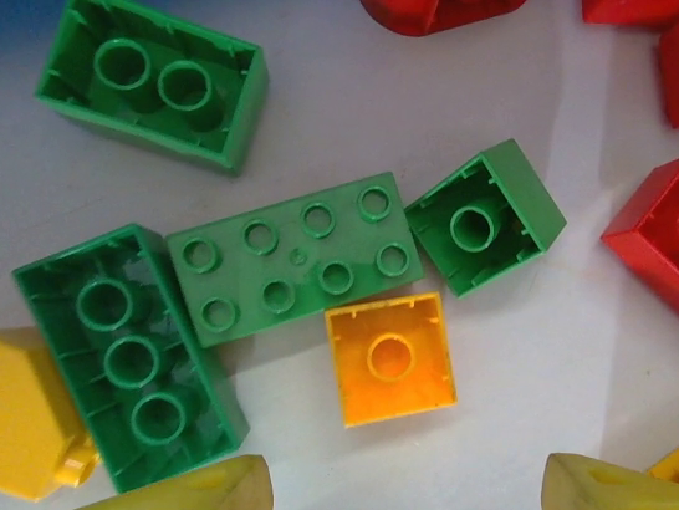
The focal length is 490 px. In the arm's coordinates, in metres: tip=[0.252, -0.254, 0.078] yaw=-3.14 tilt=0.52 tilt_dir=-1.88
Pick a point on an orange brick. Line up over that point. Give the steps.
Orange brick: pixel (389, 358)
Where the gripper would land: (373, 418)
Error right in the image ≈ 0.002 m
Error up in the image ≈ 0.020 m
Image right, in the arm's axes = (cos(yaw), sin(yaw)) = (cos(-3.14), sin(-3.14)) = (-1.000, -0.002)
Image up, in the arm's axes = (-sin(yaw), cos(yaw)) = (0.002, -1.000)
Move = error right × image right + error up × image up = 0.002 × (-1.000, -0.002) + 0.020 × (0.002, -1.000) = (-0.002, -0.020) m
Goal = tip + move = (0.252, -0.254) + (-0.002, -0.020) = (0.250, -0.274) m
Distance to move = √((-0.002)² + (-0.020)²) = 0.02010 m
Already lined up (within 0.02 m)? 0.02010 ≥ 0.02, so no
